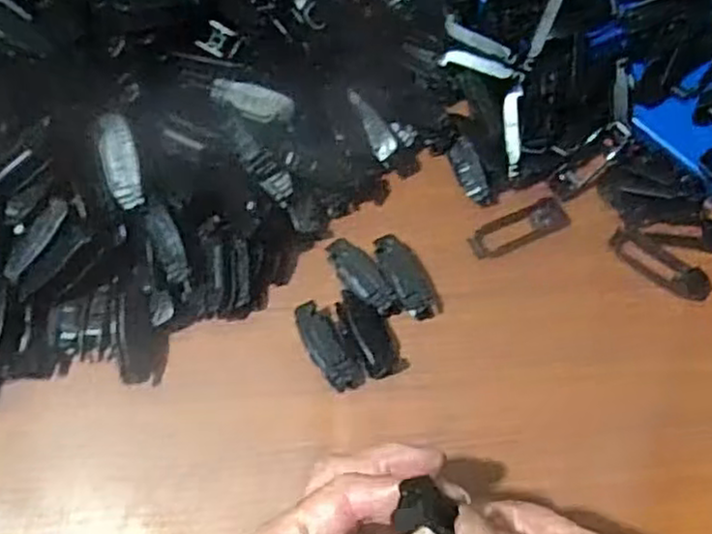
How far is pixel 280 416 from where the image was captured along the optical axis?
0.373 metres

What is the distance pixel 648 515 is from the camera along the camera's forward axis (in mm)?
352

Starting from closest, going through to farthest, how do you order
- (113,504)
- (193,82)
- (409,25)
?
(113,504)
(193,82)
(409,25)

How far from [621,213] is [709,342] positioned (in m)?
0.087

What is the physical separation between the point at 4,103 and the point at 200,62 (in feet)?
0.350

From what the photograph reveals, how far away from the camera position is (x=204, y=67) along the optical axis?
0.413 metres

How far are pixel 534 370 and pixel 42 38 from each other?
0.324 meters

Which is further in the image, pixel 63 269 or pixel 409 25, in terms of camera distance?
pixel 409 25

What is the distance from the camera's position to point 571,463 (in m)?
0.364

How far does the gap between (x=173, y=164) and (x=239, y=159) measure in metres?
0.034

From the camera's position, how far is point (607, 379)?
385mm

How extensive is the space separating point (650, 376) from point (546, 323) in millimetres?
62

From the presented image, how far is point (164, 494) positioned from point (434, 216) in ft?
0.696

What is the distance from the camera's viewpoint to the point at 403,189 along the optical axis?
0.429 metres

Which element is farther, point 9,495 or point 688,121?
point 688,121

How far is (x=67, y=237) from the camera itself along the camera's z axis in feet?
1.224

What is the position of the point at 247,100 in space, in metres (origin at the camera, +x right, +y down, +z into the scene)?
(-0.060, -0.093, 0.399)

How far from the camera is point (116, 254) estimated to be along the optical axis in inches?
14.95

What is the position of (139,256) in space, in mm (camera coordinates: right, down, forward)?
(-115, -5, 379)

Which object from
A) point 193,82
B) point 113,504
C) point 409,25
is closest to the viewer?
point 113,504

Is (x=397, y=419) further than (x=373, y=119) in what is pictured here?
No

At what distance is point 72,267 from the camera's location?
375 millimetres

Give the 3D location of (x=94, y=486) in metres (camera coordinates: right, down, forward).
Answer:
(-0.132, 0.111, 0.360)
